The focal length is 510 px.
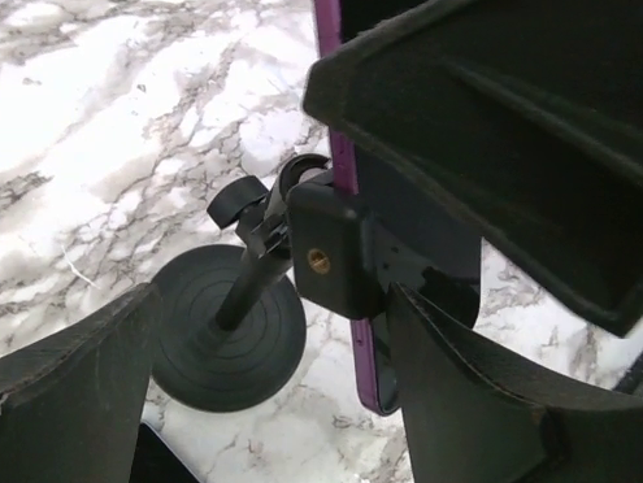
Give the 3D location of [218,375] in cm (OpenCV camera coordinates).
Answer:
(-6.5, 8.5, 31.9)

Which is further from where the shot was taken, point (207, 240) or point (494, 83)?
point (207, 240)

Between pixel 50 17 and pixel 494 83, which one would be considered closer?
pixel 494 83

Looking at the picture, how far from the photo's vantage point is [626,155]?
77mm

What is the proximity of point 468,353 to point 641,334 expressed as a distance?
0.46 meters

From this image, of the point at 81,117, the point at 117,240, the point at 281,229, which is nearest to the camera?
the point at 281,229

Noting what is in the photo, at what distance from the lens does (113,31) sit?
40.6 centimetres

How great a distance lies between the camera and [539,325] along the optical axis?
1.420 ft

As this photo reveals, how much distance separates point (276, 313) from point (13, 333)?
0.16 m

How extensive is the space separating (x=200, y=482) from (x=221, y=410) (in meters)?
0.04

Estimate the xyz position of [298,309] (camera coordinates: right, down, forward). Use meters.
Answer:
(-0.016, 0.047, 0.354)

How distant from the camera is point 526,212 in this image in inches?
3.67

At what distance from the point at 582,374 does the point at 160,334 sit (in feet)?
1.11

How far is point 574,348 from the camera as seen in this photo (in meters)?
0.43

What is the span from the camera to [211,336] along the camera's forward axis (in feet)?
1.07

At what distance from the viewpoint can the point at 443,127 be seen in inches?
3.89

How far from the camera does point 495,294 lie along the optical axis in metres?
0.43

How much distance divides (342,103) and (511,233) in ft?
0.15

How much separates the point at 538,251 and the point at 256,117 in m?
0.36

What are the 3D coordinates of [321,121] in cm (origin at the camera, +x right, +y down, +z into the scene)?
(0.0, -2.8, 11.7)

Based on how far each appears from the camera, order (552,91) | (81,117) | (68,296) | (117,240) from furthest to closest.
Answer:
(81,117), (117,240), (68,296), (552,91)

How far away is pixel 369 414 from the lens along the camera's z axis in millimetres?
356

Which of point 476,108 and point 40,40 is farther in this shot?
point 40,40
